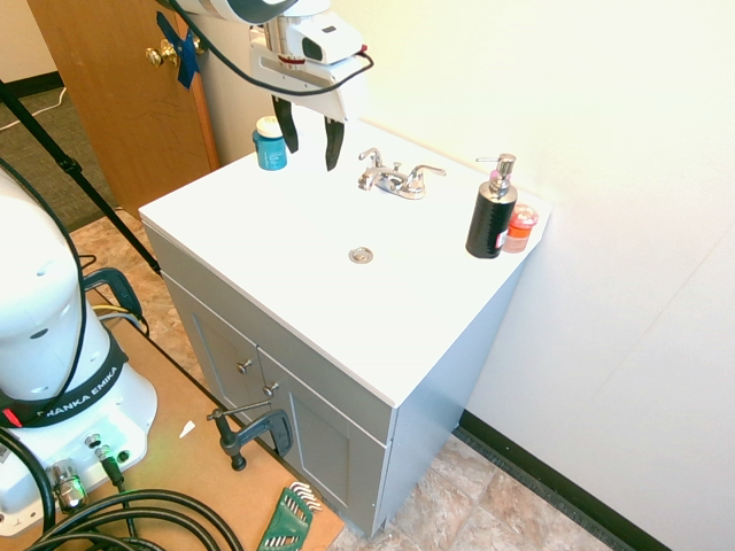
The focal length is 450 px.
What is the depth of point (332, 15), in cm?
57.1
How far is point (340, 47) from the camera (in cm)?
54.2
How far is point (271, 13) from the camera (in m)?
0.482
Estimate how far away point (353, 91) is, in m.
0.576
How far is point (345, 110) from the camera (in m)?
0.587
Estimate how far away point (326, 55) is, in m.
0.539
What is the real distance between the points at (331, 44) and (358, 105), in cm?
8.3
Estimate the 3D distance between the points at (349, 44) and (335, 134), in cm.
12.8
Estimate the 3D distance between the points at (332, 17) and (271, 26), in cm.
7.7
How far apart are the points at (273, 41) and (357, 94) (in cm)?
12.2
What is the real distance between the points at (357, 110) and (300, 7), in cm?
13.5
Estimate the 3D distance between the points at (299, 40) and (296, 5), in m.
0.037
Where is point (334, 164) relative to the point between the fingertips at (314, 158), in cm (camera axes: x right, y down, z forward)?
3.5, 1.7, -3.1
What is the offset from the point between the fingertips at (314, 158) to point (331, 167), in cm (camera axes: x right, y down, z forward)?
3.0, 2.1, -3.5
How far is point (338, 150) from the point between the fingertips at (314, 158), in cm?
6.2
